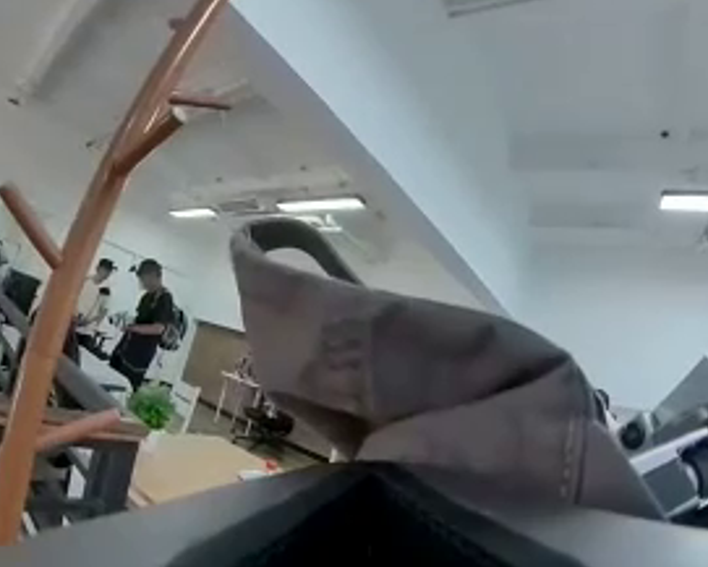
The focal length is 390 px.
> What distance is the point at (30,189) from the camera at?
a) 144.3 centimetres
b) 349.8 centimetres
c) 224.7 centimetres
b
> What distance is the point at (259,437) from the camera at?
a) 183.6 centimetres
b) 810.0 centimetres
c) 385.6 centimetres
c
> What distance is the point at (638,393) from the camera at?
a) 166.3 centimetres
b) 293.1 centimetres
b
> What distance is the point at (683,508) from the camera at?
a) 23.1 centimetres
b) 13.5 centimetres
b
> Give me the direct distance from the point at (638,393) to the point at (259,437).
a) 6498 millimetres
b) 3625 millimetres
b
